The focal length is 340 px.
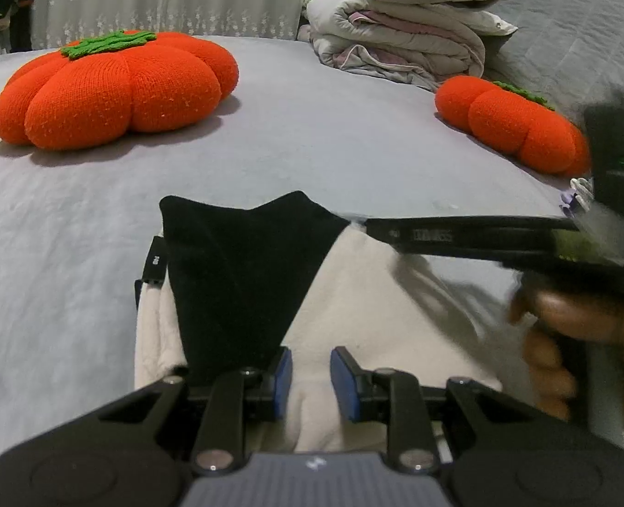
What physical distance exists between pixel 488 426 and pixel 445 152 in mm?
531

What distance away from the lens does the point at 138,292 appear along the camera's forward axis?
19.2 centimetres

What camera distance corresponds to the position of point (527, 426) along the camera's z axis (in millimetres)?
60

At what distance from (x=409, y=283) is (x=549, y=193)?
0.517 m

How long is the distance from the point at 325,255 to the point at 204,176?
0.185m

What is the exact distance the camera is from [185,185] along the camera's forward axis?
307 millimetres

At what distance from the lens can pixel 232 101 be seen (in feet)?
1.674

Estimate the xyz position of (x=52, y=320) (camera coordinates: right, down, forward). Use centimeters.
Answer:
(-16.8, 4.0, 17.3)

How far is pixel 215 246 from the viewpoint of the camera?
0.580 ft

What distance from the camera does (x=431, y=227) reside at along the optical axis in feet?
0.570

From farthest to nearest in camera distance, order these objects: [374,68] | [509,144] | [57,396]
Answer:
[374,68] > [509,144] > [57,396]

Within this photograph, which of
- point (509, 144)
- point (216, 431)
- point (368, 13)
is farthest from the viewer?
point (368, 13)

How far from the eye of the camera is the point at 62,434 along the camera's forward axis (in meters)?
0.054

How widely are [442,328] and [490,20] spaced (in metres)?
1.173

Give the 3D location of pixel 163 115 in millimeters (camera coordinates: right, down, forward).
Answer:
(-170, -162, 348)

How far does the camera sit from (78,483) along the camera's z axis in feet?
0.137

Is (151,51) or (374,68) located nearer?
(151,51)

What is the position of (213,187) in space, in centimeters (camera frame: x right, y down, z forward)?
(-9.3, -6.3, 31.2)

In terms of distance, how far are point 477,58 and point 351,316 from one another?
1.080 m

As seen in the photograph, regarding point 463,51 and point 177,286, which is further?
point 463,51

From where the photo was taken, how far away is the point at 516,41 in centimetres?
84.5

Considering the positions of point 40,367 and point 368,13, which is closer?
point 40,367

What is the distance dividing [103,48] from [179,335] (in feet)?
1.445
